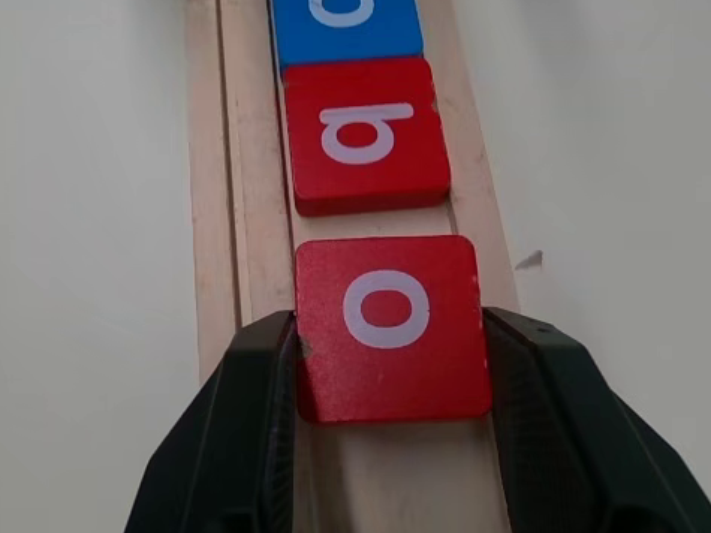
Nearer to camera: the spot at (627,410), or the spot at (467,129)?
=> The spot at (627,410).
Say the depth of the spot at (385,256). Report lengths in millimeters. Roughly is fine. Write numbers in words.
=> Ninety-eight millimetres.
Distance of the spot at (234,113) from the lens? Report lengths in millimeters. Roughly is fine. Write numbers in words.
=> One hundred twenty-three millimetres.
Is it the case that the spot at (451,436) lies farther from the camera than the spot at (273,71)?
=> No.
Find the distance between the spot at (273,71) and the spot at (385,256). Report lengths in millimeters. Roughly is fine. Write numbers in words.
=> Fifty-four millimetres.
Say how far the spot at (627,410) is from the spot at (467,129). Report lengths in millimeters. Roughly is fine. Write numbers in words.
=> Seventy-three millimetres.
